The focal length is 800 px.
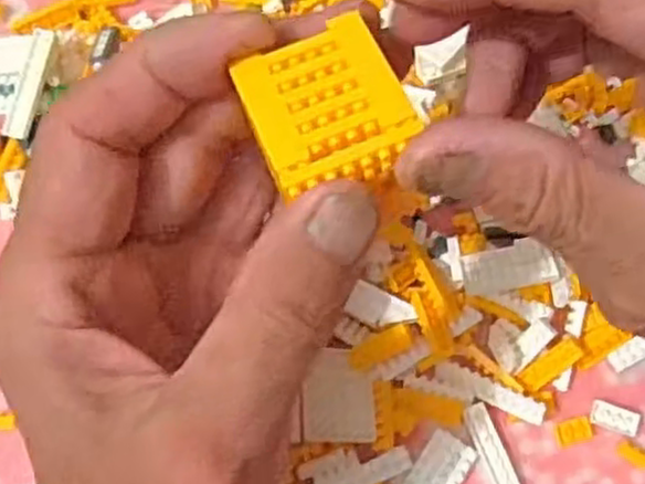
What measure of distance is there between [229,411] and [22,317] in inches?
1.98

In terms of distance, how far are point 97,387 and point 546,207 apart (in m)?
0.10

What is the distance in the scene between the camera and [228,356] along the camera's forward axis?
0.526 feet

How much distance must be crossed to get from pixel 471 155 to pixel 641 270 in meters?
0.05

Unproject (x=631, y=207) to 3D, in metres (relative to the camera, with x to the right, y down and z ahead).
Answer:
(0.066, -0.007, 0.166)

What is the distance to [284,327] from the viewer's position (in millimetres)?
160

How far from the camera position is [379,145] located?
0.546ft

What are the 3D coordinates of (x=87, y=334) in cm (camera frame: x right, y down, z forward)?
(-4.9, 2.0, 17.6)

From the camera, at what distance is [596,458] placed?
26.1cm

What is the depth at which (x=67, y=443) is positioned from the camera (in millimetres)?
174

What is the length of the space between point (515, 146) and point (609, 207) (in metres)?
0.03

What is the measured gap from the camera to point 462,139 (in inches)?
6.27

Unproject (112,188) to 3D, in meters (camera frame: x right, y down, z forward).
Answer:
(-0.046, -0.012, 0.185)

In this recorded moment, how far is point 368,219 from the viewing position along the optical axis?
0.17 m

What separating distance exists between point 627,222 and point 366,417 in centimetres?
13.1

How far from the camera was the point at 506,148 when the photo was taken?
0.526 ft

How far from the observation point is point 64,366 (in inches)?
6.86

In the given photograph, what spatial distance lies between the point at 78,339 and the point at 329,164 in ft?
0.21
